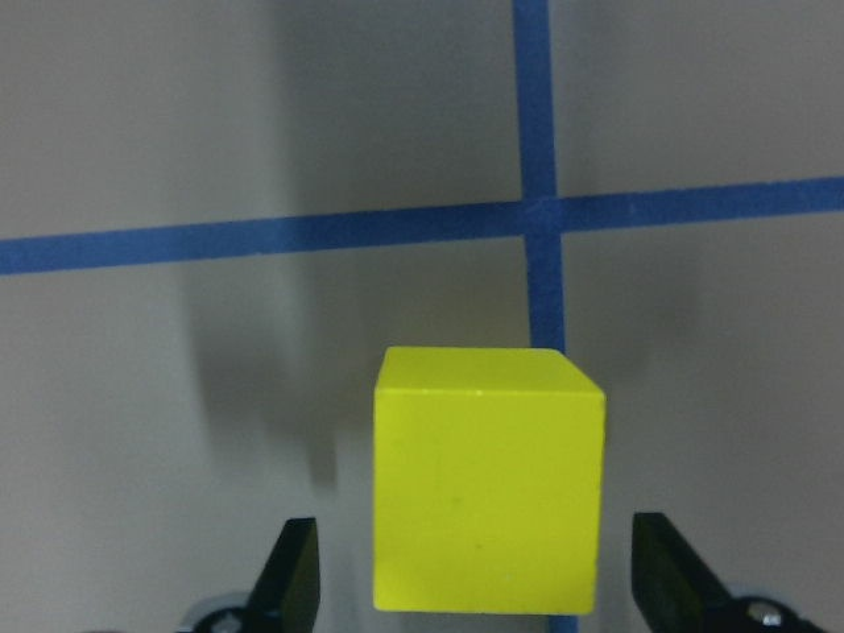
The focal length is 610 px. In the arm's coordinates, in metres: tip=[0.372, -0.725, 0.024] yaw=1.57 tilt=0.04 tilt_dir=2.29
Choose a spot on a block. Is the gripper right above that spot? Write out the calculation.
Block: at (491, 434)
Where the gripper would land: (472, 538)
Offset right in the picture ≈ 0.002 m
Offset up in the picture ≈ 0.035 m
Picture right, in the arm's axes = (cos(yaw), sin(yaw)) = (cos(1.57), sin(1.57)) = (0.001, 1.000)
Picture up, in the arm's axes = (-sin(yaw), cos(yaw)) = (-1.000, 0.001)
Move = offset right × picture right + offset up × picture up = 0.002 × (0.001, 1.000) + 0.035 × (-1.000, 0.001) = (-0.035, 0.002) m
New position = tip + move = (0.372, -0.725) + (-0.035, 0.002) = (0.337, -0.723) m
Distance to move = √((-0.035)² + 0.002²) = 0.035 m
Lined up (within 0.02 m)? 0.035 ≥ 0.02, so no
